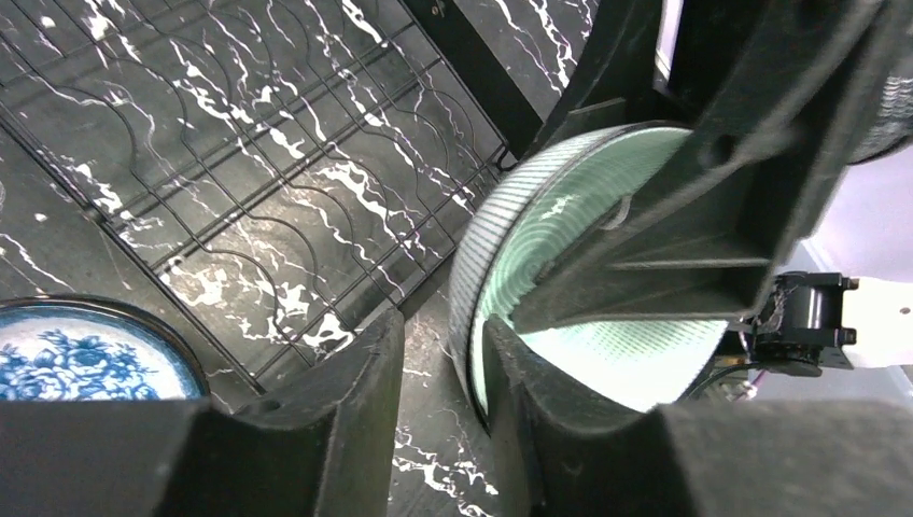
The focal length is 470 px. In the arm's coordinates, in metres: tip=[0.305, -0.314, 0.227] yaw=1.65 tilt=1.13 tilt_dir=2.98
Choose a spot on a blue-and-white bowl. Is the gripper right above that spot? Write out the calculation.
Blue-and-white bowl: at (89, 349)
Going straight down, the gripper lands at: (309, 338)
Offset right in the picture ≈ -0.117 m
Offset up in the picture ≈ -0.010 m
Picture right, in the arm's axes = (cos(yaw), sin(yaw)) = (cos(1.65), sin(1.65)) = (-0.079, 0.997)
Picture up, in the arm's axes = (-sin(yaw), cos(yaw)) = (-0.997, -0.079)
Move = offset right × picture right + offset up × picture up = -0.117 × (-0.079, 0.997) + (-0.010) × (-0.997, -0.079) = (0.019, -0.116) m
Goal = tip + move = (0.305, -0.314) + (0.019, -0.116) = (0.324, -0.430) m
Distance to move = √(0.019² + (-0.116)²) = 0.118 m
Lined up (within 0.02 m)? 0.118 ≥ 0.02, so no
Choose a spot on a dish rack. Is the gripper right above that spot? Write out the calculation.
Dish rack: at (261, 134)
Going straight down, the gripper lands at: (309, 338)
Offset right in the picture ≈ -0.045 m
Offset up in the picture ≈ 0.147 m
Picture right, in the arm's axes = (cos(yaw), sin(yaw)) = (cos(1.65), sin(1.65)) = (-0.079, 0.997)
Picture up, in the arm's axes = (-sin(yaw), cos(yaw)) = (-0.997, -0.079)
Move = offset right × picture right + offset up × picture up = -0.045 × (-0.079, 0.997) + 0.147 × (-0.997, -0.079) = (-0.143, -0.056) m
Goal = tip + move = (0.305, -0.314) + (-0.143, -0.056) = (0.162, -0.370) m
Distance to move = √((-0.143)² + (-0.056)²) = 0.154 m
Lined up (within 0.02 m)? 0.154 ≥ 0.02, so no
